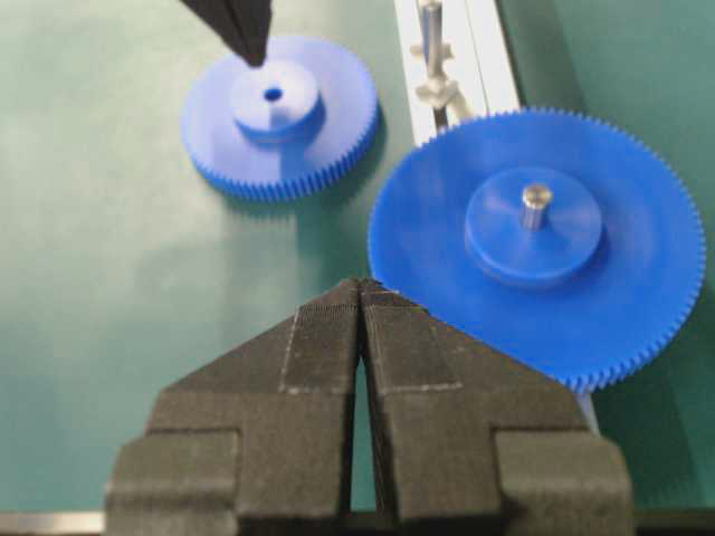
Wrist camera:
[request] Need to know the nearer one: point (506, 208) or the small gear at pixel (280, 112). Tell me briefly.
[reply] The closer one is point (506, 208).
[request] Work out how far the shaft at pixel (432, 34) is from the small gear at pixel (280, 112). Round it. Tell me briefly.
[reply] They're about 10cm apart.
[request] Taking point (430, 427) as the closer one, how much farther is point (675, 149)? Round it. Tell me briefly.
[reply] 31cm farther.
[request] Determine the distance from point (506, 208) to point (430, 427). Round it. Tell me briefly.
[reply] 25cm or so.
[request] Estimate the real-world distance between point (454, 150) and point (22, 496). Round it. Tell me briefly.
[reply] They're about 27cm apart.
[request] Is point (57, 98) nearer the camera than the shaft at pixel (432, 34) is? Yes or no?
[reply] No.
